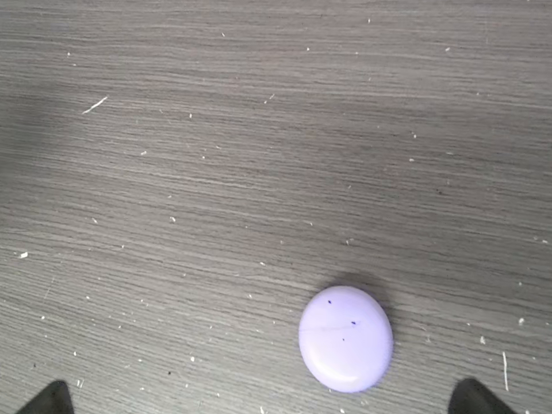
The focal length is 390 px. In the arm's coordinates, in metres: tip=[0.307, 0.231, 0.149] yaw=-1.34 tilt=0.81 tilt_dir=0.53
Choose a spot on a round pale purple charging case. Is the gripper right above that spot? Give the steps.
Round pale purple charging case: at (345, 336)
Going straight down, the gripper lands at: (326, 350)
Error right in the image ≈ 0.010 m
Error up in the image ≈ 0.006 m
Image right, in the arm's axes = (cos(yaw), sin(yaw)) = (cos(-1.34), sin(-1.34)) = (0.229, -0.973)
Image up, in the arm's axes = (-sin(yaw), cos(yaw)) = (0.973, 0.229)
Move = error right * image right + error up * image up = 0.010 * (0.229, -0.973) + 0.006 * (0.973, 0.229) = (0.008, -0.008) m
New position = tip + move = (0.307, 0.231) + (0.008, -0.008) = (0.315, 0.223) m
Length of the move = sqrt(0.008^2 + (-0.008)^2) = 0.011 m
Lined up (within 0.02 m)? 0.011 < 0.02, so yes
